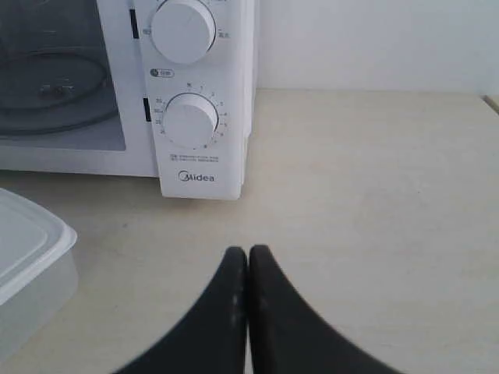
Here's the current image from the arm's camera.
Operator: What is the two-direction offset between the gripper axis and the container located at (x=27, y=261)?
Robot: Go 15.3 cm to the left and 8.3 cm down.
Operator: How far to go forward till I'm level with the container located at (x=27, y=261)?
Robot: The container located at (x=27, y=261) is 13.3 cm ahead.
